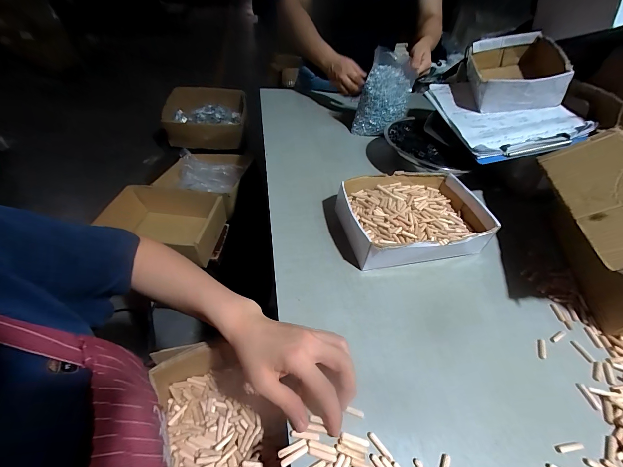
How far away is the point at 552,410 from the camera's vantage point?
1.074 ft

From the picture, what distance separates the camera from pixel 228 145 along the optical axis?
1091 mm

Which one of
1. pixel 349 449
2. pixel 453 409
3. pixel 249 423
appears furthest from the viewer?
pixel 249 423

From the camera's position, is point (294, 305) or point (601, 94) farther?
point (601, 94)

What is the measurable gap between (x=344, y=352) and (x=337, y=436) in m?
0.083

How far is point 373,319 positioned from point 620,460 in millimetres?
287

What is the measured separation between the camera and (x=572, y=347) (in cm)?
38.4

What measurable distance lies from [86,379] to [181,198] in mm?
684

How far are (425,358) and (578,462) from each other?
0.562ft

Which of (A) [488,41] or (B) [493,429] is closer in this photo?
(B) [493,429]

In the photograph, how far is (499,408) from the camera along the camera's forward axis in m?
0.326

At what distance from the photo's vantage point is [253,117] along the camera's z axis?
115.2 cm

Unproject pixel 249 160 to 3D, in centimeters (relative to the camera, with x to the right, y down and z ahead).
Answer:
(-23.1, -27.2, 102.9)

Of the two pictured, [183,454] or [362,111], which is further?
[362,111]

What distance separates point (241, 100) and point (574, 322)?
3.932 feet

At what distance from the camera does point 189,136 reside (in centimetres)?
105.8

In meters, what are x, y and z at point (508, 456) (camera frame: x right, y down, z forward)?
(0.210, 0.238, 0.297)

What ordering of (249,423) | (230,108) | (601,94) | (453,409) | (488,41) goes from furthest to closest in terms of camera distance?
(230,108) > (488,41) > (601,94) > (249,423) > (453,409)

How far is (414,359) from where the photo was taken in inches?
14.04

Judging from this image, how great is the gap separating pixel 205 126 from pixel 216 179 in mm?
204

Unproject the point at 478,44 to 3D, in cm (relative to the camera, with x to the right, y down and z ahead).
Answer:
(41.3, -46.7, 68.5)

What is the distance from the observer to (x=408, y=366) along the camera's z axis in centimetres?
35.0

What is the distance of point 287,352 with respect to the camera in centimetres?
29.0
